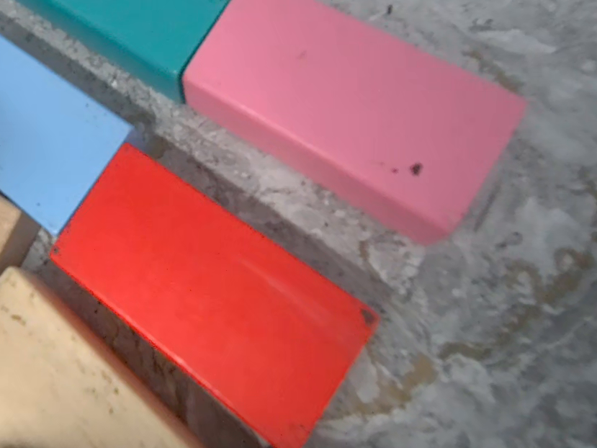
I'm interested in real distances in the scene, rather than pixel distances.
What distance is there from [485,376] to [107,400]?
0.07 metres

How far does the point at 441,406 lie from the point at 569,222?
0.04 metres

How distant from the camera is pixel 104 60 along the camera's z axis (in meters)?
0.11

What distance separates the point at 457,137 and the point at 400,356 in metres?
0.04

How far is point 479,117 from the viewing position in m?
0.11

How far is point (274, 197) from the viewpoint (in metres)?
0.11

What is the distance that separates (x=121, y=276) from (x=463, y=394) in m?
0.07

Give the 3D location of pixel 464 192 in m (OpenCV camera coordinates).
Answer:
(0.027, -0.005, 0.102)

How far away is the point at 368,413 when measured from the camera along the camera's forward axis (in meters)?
0.11

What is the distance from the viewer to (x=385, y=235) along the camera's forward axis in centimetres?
11.4

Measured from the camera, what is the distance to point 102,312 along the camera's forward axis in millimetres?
101

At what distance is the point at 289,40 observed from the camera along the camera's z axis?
0.10 metres

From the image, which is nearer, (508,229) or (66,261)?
(66,261)

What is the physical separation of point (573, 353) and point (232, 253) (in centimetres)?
6.6

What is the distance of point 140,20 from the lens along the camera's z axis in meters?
0.10

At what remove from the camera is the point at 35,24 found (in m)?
0.11

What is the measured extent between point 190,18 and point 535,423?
99 mm

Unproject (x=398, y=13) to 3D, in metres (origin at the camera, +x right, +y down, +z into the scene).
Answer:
(0.020, -0.046, 0.125)

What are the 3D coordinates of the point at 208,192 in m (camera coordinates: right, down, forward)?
(-0.021, -0.007, 0.111)

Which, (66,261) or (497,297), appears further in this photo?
(497,297)

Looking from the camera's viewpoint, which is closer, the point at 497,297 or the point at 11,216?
the point at 11,216
